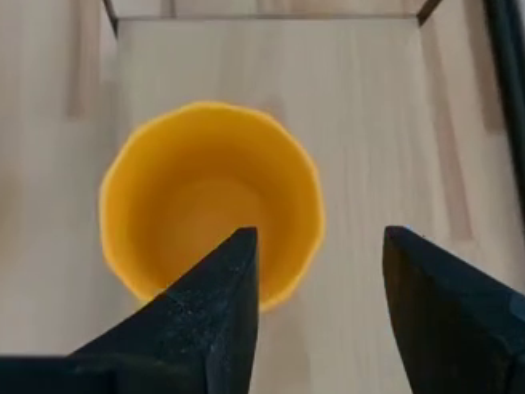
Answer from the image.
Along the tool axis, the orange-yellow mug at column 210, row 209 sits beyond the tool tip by 17.4 centimetres.
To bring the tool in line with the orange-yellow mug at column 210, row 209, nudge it left.
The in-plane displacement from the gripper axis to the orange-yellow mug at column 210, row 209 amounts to 4.9 centimetres left and 7.7 centimetres down.
